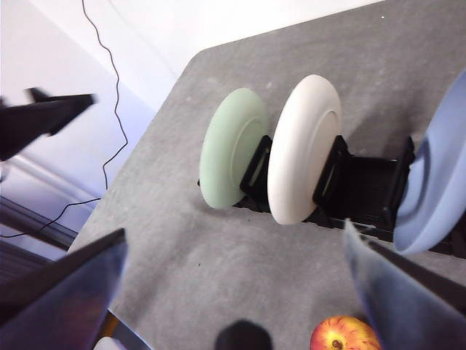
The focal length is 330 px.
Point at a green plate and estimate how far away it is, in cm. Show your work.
Location: (233, 146)
Edges: (209, 205), (252, 91)
Size in pixels = sqrt((252 - 209)**2 + (205 - 91)**2) = 122 px
Physical size ~ 18.5 cm
Depth = focal length * physical size / size in pixels = 330 * 18.5 / 122 = 50.0 cm
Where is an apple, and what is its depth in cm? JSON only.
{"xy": [343, 334], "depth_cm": 34.6}
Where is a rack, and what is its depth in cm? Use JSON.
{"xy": [363, 189], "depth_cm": 48.0}
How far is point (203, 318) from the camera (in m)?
0.522
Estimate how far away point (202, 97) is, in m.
0.924
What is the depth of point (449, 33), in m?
0.540
